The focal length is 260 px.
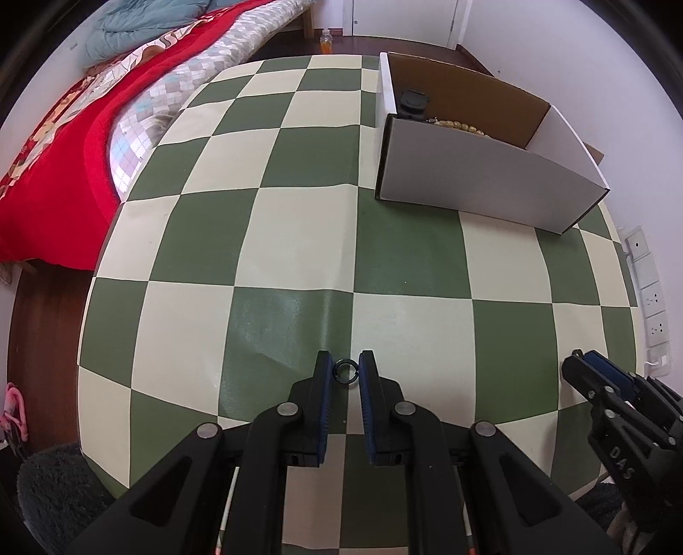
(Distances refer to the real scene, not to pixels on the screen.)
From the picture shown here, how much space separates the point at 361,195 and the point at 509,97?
0.617 ft

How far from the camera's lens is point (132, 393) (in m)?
0.127

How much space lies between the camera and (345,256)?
163 millimetres

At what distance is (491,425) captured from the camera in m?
0.064

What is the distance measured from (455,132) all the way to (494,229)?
3.58 inches

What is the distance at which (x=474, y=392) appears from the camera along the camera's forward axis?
0.134m

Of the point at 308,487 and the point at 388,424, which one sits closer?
the point at 388,424

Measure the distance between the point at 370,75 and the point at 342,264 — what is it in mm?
283

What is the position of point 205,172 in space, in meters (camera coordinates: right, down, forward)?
(-0.123, -0.103, 0.191)

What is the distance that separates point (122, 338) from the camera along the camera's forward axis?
0.140 meters

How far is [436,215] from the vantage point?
175mm

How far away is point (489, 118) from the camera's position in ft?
0.628

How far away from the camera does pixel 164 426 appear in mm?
122

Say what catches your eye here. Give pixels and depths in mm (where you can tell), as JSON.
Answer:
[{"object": "red blanket", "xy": [56, 171]}, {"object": "white cardboard box", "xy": [491, 175], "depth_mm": 136}, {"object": "small black ring", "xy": [346, 370]}, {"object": "checkered tablecloth", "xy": [299, 239], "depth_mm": 167}]

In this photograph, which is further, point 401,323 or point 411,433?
point 401,323

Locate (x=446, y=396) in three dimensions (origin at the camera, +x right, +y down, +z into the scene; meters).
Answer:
(0.060, 0.062, 0.134)

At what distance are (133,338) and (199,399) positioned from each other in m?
0.073

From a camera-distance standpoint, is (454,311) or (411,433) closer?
(411,433)
